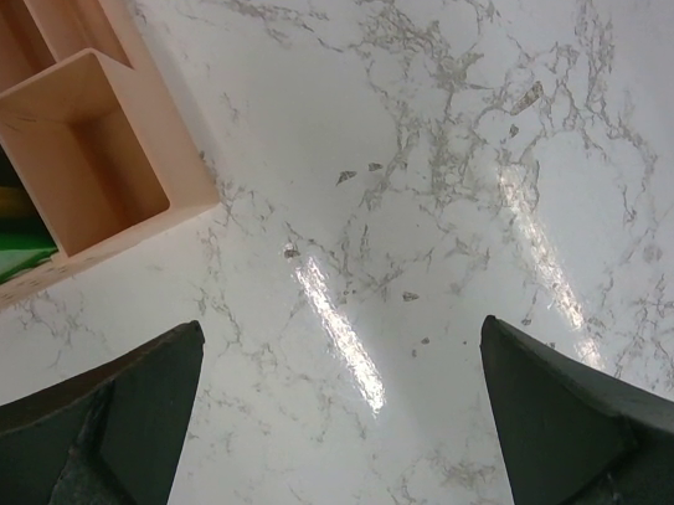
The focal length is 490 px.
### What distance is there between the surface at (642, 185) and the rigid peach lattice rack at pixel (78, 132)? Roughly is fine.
~37 centimeters.

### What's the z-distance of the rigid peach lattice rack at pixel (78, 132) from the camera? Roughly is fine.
~31 centimeters.

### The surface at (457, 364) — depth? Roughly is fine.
~34 centimeters.

